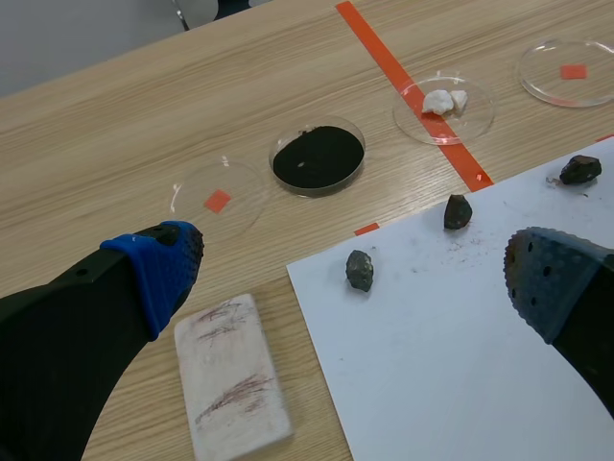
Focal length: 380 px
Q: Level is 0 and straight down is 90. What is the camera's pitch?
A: Roughly 58°.
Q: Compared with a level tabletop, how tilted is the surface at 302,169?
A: Roughly 3°.
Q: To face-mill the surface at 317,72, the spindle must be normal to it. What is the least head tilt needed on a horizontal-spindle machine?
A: Roughly 90°.
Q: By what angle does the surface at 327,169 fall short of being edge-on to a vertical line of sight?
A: Roughly 87°.
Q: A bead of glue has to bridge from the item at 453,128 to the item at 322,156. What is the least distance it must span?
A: Roughly 0.035 metres.
